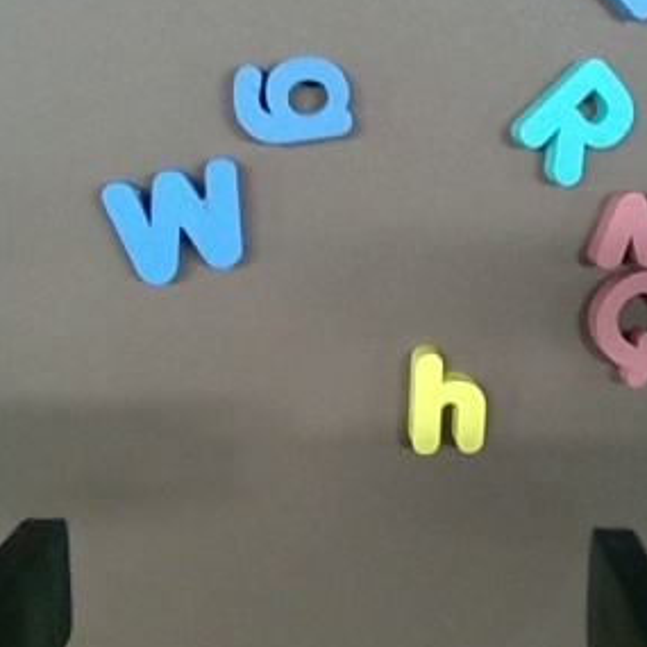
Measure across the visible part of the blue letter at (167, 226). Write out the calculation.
Physical span ≈ 3.5 cm
Endpoints: (118, 237), (239, 210)
Span in the image = sqrt((239 - 118)^2 + (237 - 210)^2) = 124 px
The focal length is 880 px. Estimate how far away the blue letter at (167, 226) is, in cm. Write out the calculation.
Depth = focal length * physical span / span in the image = 880 * 3.5 / 124 = 24.8 cm
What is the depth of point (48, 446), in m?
0.27
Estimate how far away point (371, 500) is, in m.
0.29
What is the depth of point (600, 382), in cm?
29.2
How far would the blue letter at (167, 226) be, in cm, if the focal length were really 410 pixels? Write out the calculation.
Depth = focal length * physical span / span in the image = 410 * 3.5 / 124 = 11.6 cm
